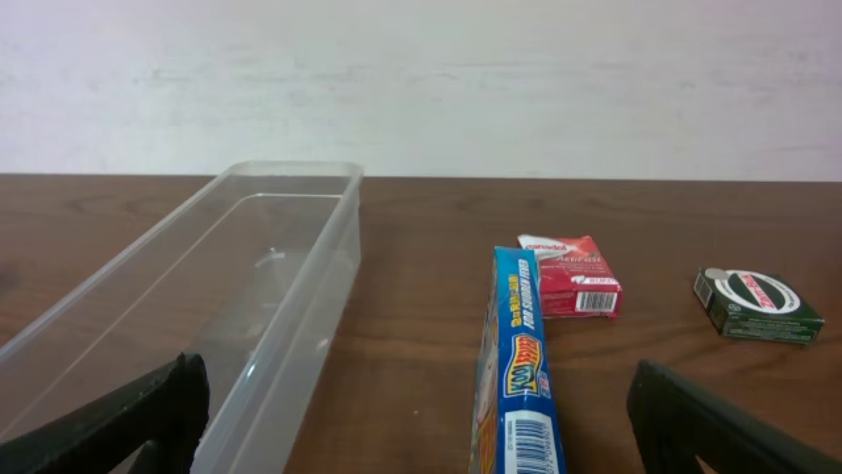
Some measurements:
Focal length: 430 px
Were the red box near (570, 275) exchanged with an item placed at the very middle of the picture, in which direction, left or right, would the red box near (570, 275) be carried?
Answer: left
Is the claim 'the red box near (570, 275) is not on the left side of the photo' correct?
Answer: yes
